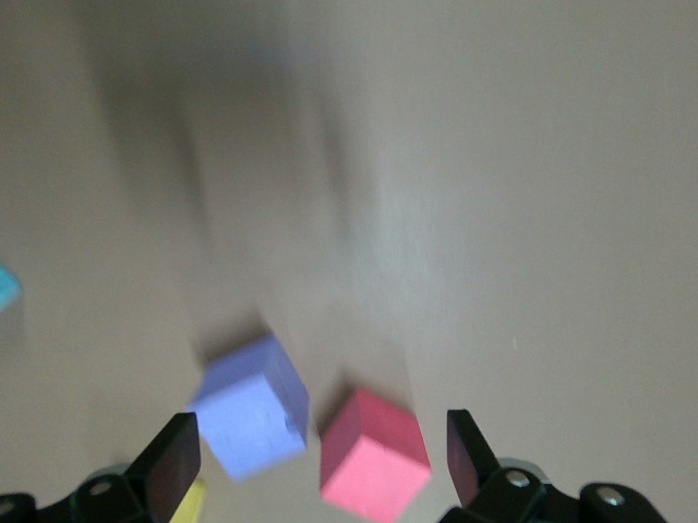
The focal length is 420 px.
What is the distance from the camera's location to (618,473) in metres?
0.378

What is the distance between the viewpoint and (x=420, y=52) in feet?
0.883

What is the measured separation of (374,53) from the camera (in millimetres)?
268

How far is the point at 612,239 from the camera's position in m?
0.313

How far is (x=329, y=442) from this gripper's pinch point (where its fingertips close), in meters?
0.192

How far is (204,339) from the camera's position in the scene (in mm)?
320

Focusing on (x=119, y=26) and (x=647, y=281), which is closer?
(x=119, y=26)

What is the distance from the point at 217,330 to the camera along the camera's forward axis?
318 mm

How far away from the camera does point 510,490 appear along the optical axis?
0.099 meters

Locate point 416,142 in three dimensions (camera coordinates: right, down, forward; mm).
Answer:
(44, -82, 285)

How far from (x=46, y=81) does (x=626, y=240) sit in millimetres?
412

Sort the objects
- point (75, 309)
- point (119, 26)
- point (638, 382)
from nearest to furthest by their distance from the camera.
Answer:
point (119, 26), point (75, 309), point (638, 382)

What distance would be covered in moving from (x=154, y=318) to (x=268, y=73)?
0.633 ft

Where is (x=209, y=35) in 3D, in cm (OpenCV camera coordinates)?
(-8.8, -14.1, 25.9)

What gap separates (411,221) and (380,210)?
0.079ft

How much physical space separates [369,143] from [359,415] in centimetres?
19.6

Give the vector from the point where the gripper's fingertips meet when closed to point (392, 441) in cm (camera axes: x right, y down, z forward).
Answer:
(4.0, 7.0, 14.0)

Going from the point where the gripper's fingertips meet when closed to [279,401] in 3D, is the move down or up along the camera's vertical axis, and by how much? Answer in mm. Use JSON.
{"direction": "down", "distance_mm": 32}

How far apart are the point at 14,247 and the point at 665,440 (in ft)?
1.790

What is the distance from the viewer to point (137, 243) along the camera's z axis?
0.295 m

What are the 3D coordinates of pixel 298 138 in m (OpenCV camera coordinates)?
(-0.035, -0.083, 0.280)

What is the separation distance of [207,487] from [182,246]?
215 mm

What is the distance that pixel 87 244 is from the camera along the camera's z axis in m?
0.293

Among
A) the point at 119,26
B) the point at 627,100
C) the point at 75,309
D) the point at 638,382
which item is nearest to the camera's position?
the point at 119,26

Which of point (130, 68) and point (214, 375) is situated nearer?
point (130, 68)

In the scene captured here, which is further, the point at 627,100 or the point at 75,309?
the point at 75,309

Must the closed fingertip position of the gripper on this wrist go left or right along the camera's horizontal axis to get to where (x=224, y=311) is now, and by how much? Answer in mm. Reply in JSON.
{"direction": "left", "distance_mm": 84}
